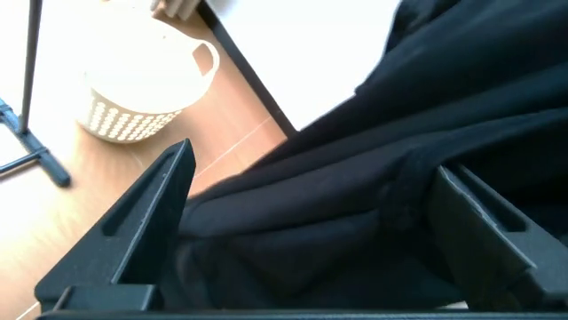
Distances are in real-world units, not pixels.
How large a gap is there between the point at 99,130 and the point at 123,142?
107mm

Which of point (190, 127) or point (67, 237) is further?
point (190, 127)

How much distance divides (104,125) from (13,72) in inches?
15.62

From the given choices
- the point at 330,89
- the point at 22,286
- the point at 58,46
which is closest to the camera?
the point at 22,286

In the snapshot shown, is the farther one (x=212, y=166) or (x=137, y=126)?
(x=212, y=166)

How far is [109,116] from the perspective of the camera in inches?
34.83

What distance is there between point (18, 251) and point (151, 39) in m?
0.80

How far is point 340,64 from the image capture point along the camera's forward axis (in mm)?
1452

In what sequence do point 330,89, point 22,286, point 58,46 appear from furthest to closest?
point 330,89, point 58,46, point 22,286

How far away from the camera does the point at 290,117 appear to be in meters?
1.75

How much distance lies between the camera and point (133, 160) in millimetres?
1123

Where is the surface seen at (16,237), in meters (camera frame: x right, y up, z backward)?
(-0.763, -0.222, -0.826)

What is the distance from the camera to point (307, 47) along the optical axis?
1523 millimetres

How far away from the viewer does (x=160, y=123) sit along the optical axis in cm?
98.5

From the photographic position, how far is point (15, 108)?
94.8 cm

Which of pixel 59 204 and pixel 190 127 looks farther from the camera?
pixel 190 127

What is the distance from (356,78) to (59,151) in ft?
4.16

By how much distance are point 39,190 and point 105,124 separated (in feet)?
0.93

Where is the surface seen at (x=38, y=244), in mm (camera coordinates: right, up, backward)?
(-721, -250, -850)

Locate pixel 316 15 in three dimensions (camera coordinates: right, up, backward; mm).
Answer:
(174, 723, -1433)

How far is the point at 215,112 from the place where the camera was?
1.49 m

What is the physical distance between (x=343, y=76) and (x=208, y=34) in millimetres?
817

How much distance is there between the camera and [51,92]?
1023 millimetres
